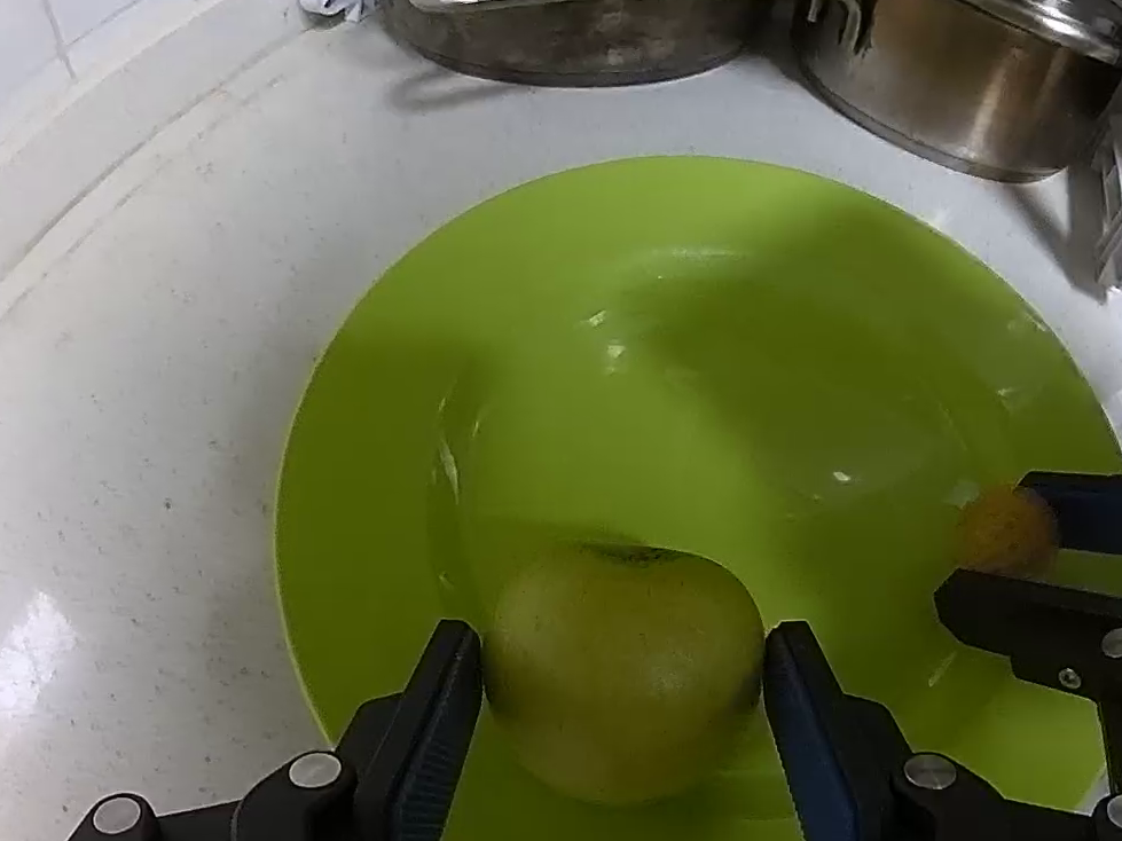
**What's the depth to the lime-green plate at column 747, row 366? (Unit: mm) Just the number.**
191

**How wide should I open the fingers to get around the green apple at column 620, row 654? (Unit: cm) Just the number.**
4

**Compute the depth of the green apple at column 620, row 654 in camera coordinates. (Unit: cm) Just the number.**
10

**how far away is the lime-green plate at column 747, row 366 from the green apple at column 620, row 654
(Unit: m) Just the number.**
0.11

